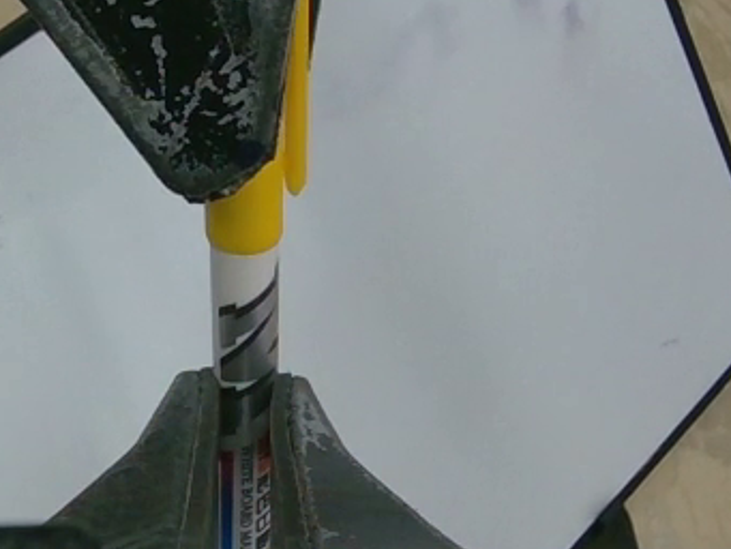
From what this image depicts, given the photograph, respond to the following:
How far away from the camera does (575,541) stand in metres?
0.404

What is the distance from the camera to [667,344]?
414 millimetres

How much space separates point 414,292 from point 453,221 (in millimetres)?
29

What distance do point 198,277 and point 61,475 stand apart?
0.232 feet

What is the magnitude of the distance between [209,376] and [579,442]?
287 mm

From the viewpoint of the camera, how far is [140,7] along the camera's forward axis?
9.3 centimetres

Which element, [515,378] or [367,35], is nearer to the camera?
[367,35]

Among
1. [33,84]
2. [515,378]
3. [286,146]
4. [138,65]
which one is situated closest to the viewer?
[138,65]

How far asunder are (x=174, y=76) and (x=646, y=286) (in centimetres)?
33.3

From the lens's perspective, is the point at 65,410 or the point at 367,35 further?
the point at 367,35

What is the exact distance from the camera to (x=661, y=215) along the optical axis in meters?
0.397

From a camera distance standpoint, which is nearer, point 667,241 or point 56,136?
point 56,136

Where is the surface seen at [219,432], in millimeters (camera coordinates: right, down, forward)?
(-18, 19, 115)

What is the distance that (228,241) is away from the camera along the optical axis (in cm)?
12.7

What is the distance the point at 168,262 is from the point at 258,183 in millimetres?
159

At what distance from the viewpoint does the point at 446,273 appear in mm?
338

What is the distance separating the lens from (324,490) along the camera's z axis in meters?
0.094

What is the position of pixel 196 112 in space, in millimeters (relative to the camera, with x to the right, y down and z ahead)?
(-19, -18, 99)

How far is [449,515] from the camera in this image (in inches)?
14.16

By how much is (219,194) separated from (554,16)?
0.268 metres

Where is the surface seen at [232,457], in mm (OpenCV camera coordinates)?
(-15, 20, 102)

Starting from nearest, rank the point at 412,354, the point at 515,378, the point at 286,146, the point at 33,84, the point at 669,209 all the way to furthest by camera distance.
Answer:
the point at 286,146 < the point at 33,84 < the point at 412,354 < the point at 515,378 < the point at 669,209

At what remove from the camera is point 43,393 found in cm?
26.0
